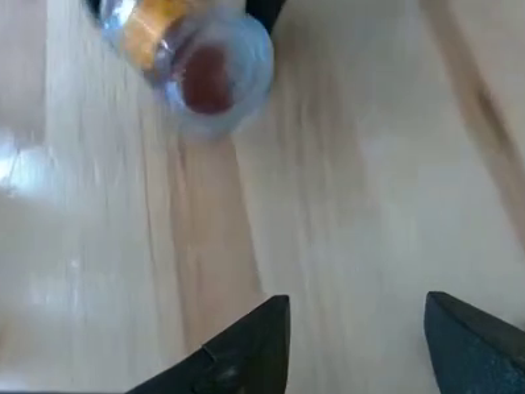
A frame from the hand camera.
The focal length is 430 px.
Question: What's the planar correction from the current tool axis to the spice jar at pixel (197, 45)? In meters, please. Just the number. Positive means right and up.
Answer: (-0.049, 0.067)

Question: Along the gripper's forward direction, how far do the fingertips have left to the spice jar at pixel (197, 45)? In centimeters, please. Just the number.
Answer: 5.4

